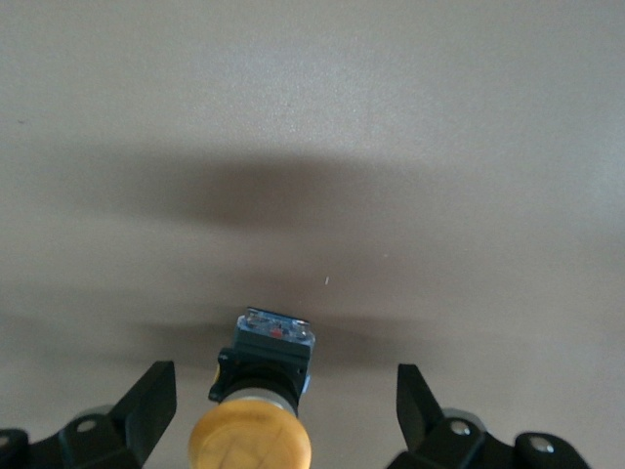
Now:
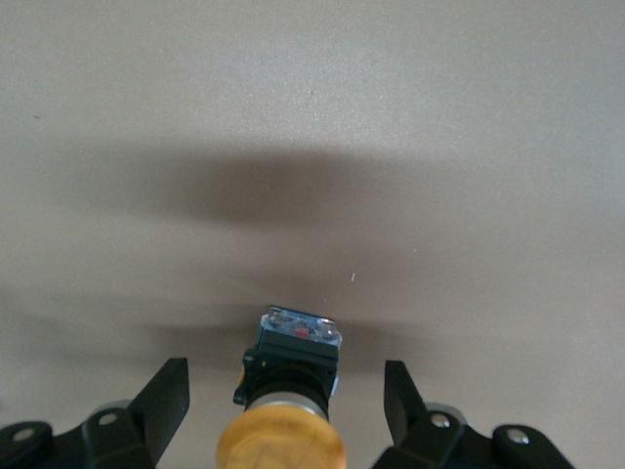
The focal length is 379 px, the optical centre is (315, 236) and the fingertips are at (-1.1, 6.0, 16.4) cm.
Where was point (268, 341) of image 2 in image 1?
[243, 341]
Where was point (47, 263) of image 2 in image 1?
[28, 263]
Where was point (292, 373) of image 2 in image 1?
[264, 371]
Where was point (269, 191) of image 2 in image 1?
[247, 196]
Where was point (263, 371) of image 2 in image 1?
[237, 369]
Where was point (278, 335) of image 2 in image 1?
[253, 335]
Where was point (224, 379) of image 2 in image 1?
[202, 377]
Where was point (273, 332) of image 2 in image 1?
[249, 332]
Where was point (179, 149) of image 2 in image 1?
[161, 156]
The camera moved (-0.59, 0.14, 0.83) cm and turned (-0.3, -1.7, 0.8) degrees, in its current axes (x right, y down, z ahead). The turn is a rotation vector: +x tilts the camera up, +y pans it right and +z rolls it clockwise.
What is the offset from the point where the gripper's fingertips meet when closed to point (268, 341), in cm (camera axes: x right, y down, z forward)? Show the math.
Match in image 1: (243, 341)
Lens distortion: small
With the camera's turn undone = (243, 341) rotated by (0.3, 1.7, -0.8) degrees = (256, 339)
Shift in x = 256 - 268 = -12 px
Pixels from centre = 256 - 315 = -59 px
Depth = (focal length * move right - pixels from centre * move ahead) / shift = (379 * (-0.59) - (-59) * 0.83) / (-12) = (-223.61 - (-48.97)) / (-12) = -174.64 / (-12) = 14.6 cm
Right of the camera = (x - centre x) * depth / focal length = (268 - 315) * 14.6 / 379 = -1.8 cm
Down from the camera = (y - centre y) * depth / focal length = (341 - 236) * 14.6 / 379 = 4.0 cm
Offset = (right, down, depth) - fingertips = (-1.8, 4.0, 14.6) - (-1.1, 6.0, 16.4) = (-0.7, -2.0, -1.8) cm
Between the fingers? no
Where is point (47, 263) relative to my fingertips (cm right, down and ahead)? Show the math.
Match in image 1: (28, 263)
Lens distortion: small
With the camera's turn undone = (28, 263) rotated by (0.3, 1.7, -0.8) degrees = (46, 264)
Shift in x = 46 - 47 = -1 px, too small to triangulate
Depth by eye ~ 17.1 cm
Right of the camera = (x - centre x) * depth / focal length = (47 - 315) * 17.1 / 379 = -12.1 cm
Down from the camera = (y - centre y) * depth / focal length = (263 - 236) * 17.1 / 379 = 1.2 cm
Offset = (right, down, depth) - fingertips = (-12.1, 1.2, 17.1) - (-1.1, 6.0, 16.4) = (-11.0, -4.8, 0.7) cm
Between the fingers? no
